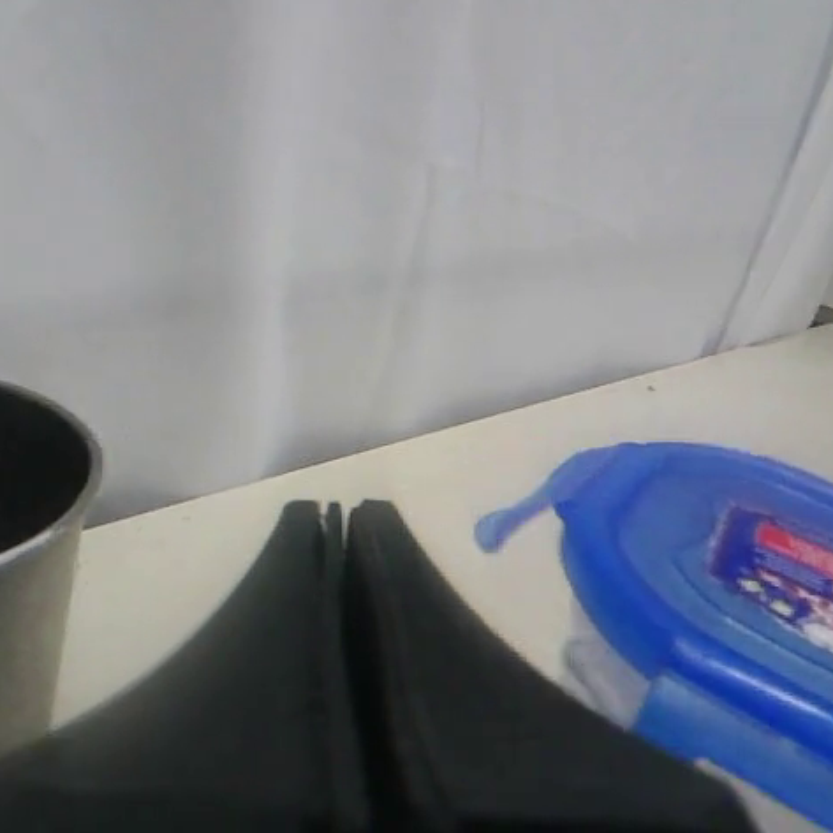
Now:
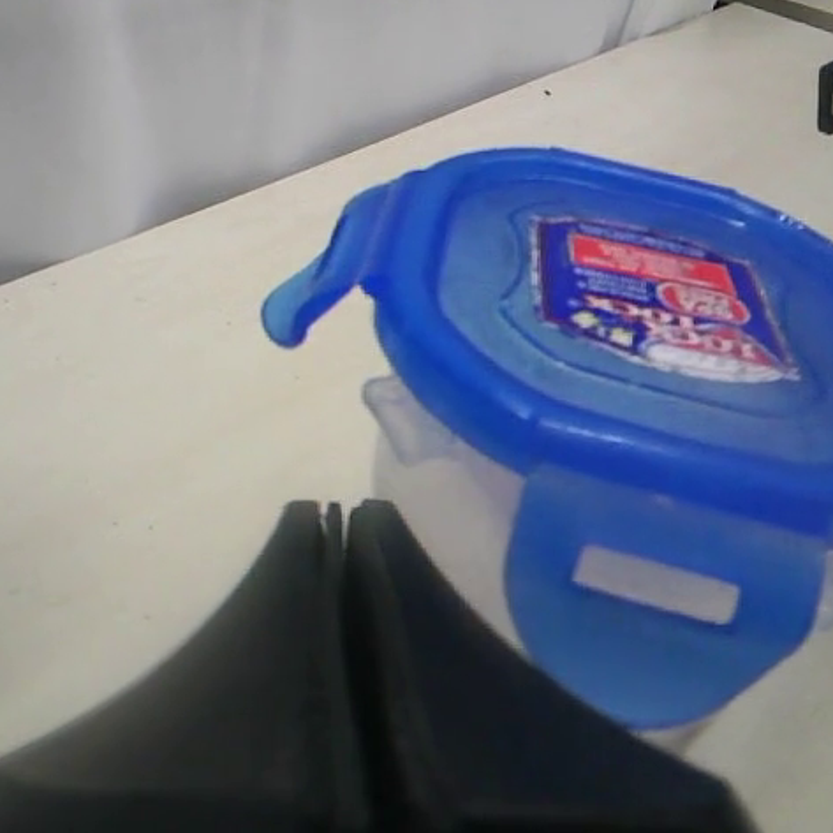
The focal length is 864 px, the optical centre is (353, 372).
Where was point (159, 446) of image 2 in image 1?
hidden
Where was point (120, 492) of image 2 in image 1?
hidden
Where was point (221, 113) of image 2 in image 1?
[353, 379]
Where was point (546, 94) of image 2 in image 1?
[650, 389]
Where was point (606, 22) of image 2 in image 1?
[707, 330]
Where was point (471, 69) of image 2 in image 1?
[578, 361]
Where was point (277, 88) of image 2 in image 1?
[404, 363]
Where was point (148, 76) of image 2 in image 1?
[298, 344]
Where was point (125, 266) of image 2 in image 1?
[251, 508]
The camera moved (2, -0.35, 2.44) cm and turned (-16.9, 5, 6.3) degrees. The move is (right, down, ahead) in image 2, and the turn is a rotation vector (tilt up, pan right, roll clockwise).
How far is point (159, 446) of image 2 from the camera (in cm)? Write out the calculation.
In image 1: hidden, so can't triangulate
Depth ≈ 34.1 cm
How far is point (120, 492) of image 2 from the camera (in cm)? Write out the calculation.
In image 1: hidden, so can't triangulate
Depth ≈ 32.1 cm
